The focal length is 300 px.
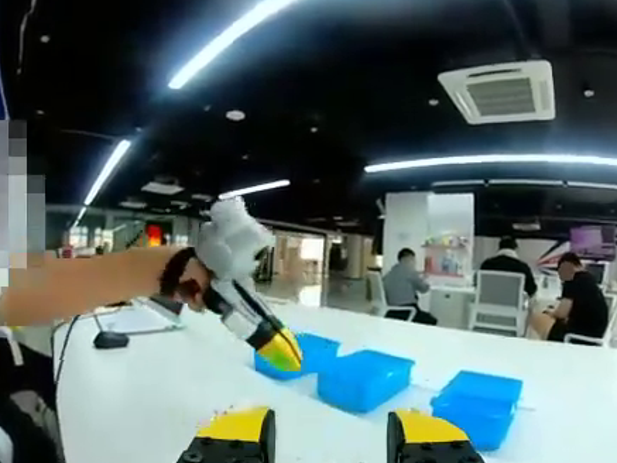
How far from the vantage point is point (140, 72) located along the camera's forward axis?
2.378 m

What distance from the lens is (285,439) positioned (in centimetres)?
31.8

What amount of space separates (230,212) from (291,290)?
443.5 cm

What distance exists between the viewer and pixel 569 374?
44.4 cm

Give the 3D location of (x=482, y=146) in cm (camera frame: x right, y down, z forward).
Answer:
(213.0, -114.7, 319.3)

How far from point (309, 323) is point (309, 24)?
6.899 ft

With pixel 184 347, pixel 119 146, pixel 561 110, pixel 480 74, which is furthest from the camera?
pixel 119 146

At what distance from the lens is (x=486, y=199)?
469.5 centimetres

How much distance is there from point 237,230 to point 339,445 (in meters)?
0.293

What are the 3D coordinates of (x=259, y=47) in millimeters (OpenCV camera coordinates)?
(-439, -1584, 2178)

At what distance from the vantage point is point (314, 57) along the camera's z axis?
7.425 feet

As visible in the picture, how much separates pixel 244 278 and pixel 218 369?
337 millimetres

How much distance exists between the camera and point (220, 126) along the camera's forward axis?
3.568 m

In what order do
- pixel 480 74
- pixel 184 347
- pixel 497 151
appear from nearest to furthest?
1. pixel 184 347
2. pixel 480 74
3. pixel 497 151

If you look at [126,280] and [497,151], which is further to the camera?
[497,151]

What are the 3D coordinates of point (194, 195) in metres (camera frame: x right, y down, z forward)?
(-2.171, -0.728, 5.388)

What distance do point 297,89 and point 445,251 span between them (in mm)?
2858

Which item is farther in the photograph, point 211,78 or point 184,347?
point 211,78

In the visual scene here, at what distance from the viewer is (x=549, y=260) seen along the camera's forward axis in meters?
3.853

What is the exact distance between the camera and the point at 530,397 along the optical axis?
38.4 centimetres

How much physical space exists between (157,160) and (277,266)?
2739 mm

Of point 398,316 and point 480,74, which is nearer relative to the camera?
point 480,74

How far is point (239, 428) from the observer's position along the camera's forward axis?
8.4 cm
